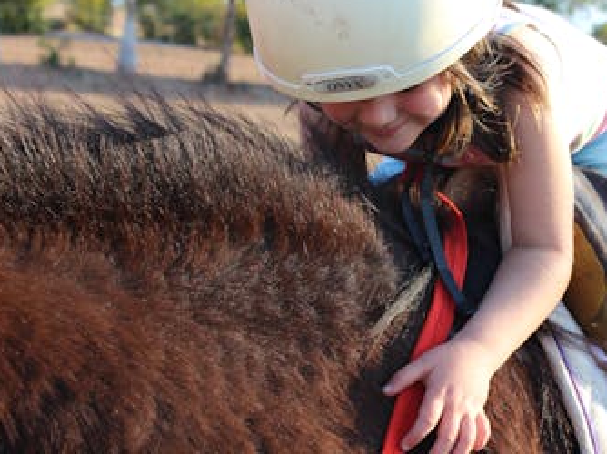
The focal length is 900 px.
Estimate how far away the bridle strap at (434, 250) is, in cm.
168.7
